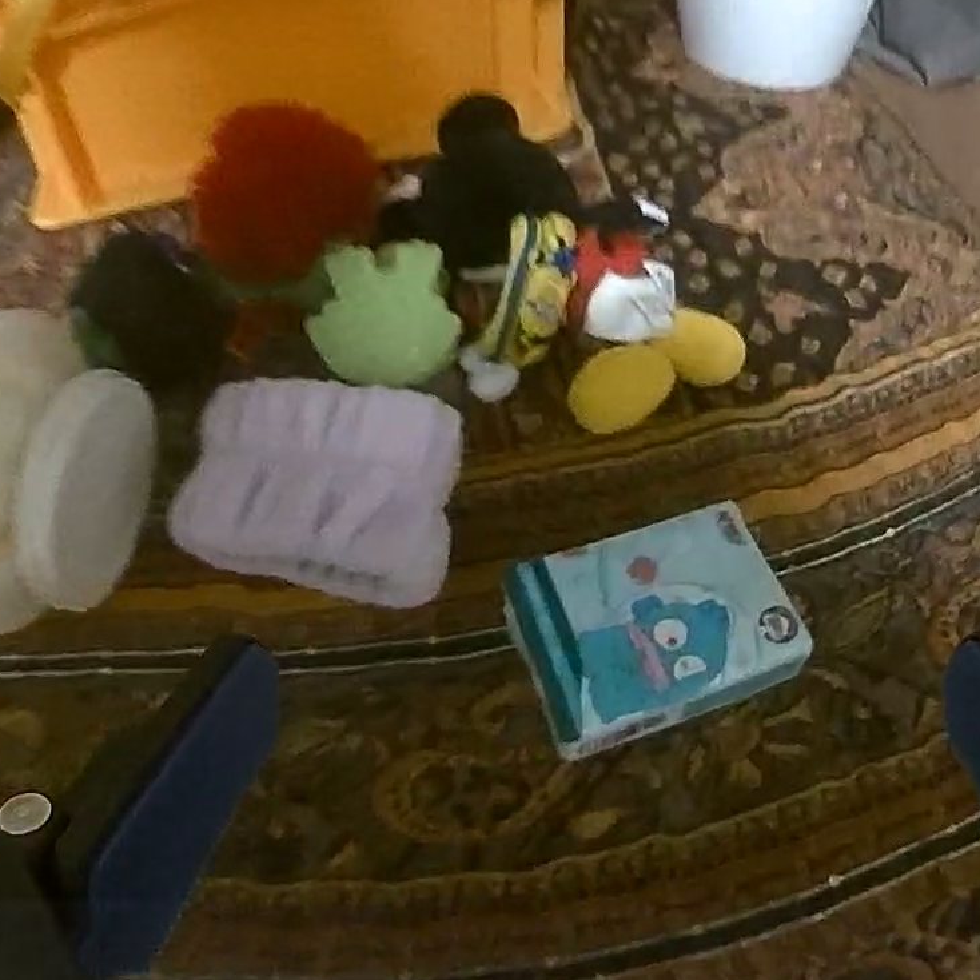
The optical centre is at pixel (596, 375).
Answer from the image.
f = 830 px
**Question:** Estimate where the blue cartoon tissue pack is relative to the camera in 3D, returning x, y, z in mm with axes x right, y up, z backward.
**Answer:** (12, -61, -212)

